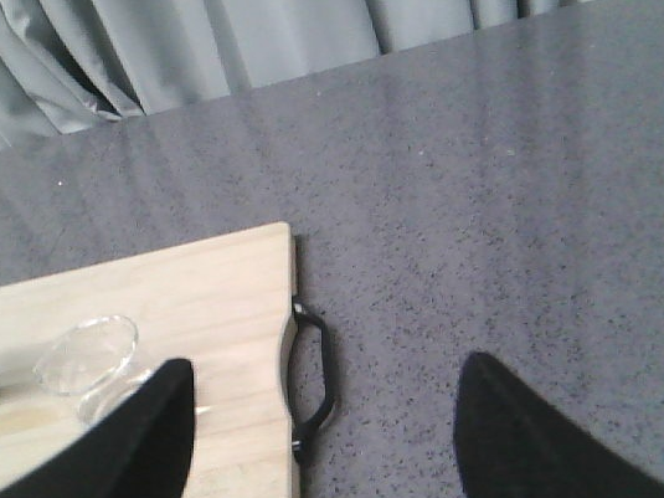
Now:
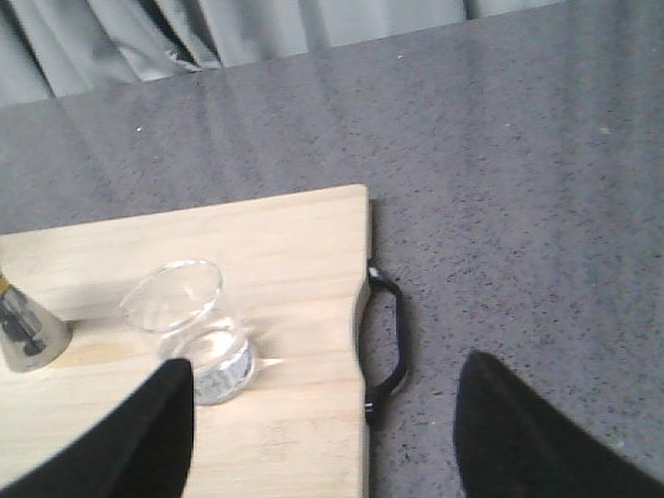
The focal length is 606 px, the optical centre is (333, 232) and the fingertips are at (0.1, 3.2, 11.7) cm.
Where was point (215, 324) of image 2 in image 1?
[137, 378]
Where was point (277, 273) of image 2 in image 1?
[202, 319]
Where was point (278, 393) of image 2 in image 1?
[205, 441]
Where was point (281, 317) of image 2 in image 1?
[206, 363]
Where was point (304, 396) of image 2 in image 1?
[232, 442]
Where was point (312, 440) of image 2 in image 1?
[240, 485]
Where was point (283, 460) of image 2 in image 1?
out of view
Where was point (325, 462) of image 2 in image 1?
out of view
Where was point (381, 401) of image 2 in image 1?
[310, 437]
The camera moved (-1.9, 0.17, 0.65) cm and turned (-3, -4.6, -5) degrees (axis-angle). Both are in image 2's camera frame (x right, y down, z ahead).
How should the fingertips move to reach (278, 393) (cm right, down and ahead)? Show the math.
Match in image 1: (205, 441)
Lens distortion: small
With the camera's turn undone = (205, 441) rotated by (3, 4.6, 5) degrees = (241, 394)
Parallax in x = 241 - 278 = -37 px
Pixels from centre = 241 - 333 = -92 px
Depth = (focal length · move right - pixels from centre · move ahead) / parallax = (606 · (-1.9) - (-92) · 0.65) / (-37) = (-1151.4 - (-59.8)) / (-37) = -1091.6 / (-37) = 29.5 cm
Right of the camera = (x - centre x) · depth / focal length = (278 - 333) · 29.5 / 606 = -2.7 cm
Down from the camera = (y - centre y) · depth / focal length = (393 - 232) · 29.5 / 606 = 7.8 cm
Offset = (right, down, depth) - fingertips = (-2.7, 7.8, 29.5) - (0.1, 3.2, 11.7) = (-2.8, 4.6, 17.8) cm
Would closing now pinch that exact spot? no
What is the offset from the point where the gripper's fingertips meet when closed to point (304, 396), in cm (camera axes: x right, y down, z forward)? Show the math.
Match in image 1: (232, 442)
Lens distortion: small
With the camera's turn undone = (232, 442) rotated by (3, 4.6, 5) degrees = (267, 398)
Parallax in x = 267 - 304 = -37 px
Pixels from centre = 267 - 333 = -66 px
Depth = (focal length · move right - pixels from centre · move ahead) / parallax = (606 · (-1.9) - (-66) · 0.65) / (-37) = (-1151.4 - (-42.9)) / (-37) = -1108.5 / (-37) = 30.0 cm
Right of the camera = (x - centre x) · depth / focal length = (304 - 333) · 30.0 / 606 = -1.4 cm
Down from the camera = (y - centre y) · depth / focal length = (396 - 232) · 30.0 / 606 = 8.1 cm
Offset = (right, down, depth) - fingertips = (-1.4, 8.1, 30.0) - (0.1, 3.2, 11.7) = (-1.5, 4.9, 18.3) cm
Would closing now pinch that exact spot? no
